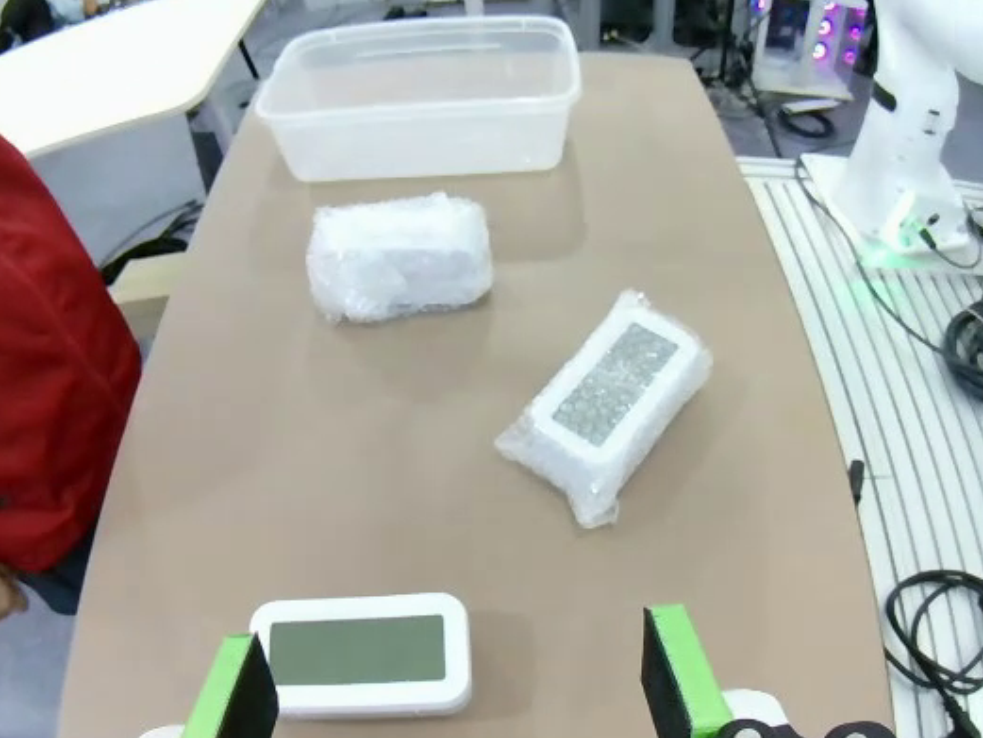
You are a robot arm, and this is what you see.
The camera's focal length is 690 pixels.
1. how wide the bubble wrap at (385, 259) is? (Unit: centimetres)
9.7 centimetres
